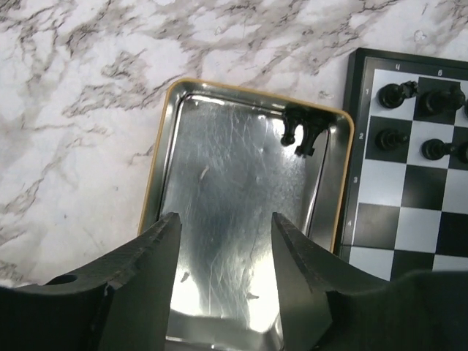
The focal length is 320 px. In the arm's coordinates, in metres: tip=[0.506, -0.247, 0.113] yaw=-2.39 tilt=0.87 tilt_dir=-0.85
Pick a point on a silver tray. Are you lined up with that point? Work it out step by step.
Silver tray: pixel (227, 177)
Spot straight below the gripper: (224, 203)
Offset right in the image ≈ 0.003 m
Offset up in the image ≈ 0.019 m
Image right, in the arm's axes = (cos(yaw), sin(yaw)) = (cos(-2.39), sin(-2.39)) = (-0.731, -0.683)
Image up, in the arm's axes = (-sin(yaw), cos(yaw)) = (0.683, -0.731)
Move = offset right * image right + offset up * image up = 0.003 * (-0.731, -0.683) + 0.019 * (0.683, -0.731) = (0.011, -0.016) m
New position = tip + move = (0.506, -0.247) + (0.011, -0.016) = (0.517, -0.263) m
Length of the move = sqrt(0.011^2 + (-0.016)^2) = 0.019 m
Lined up (within 0.02 m)? 0.019 < 0.02, so yes
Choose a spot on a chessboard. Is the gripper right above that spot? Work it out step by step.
Chessboard: pixel (445, 212)
Spot straight below the gripper: (224, 203)
Offset right in the image ≈ 0.164 m
Offset up in the image ≈ -0.006 m
Image right, in the arm's axes = (cos(yaw), sin(yaw)) = (cos(-2.39), sin(-2.39)) = (-0.731, -0.683)
Image up, in the arm's axes = (-sin(yaw), cos(yaw)) = (0.683, -0.731)
Move = offset right * image right + offset up * image up = 0.164 * (-0.731, -0.683) + (-0.006) * (0.683, -0.731) = (-0.124, -0.108) m
New position = tip + move = (0.506, -0.247) + (-0.124, -0.108) = (0.382, -0.355) m
Length of the move = sqrt((-0.124)^2 + (-0.108)^2) = 0.164 m
Lined up (within 0.02 m)? 0.164 >= 0.02, so no
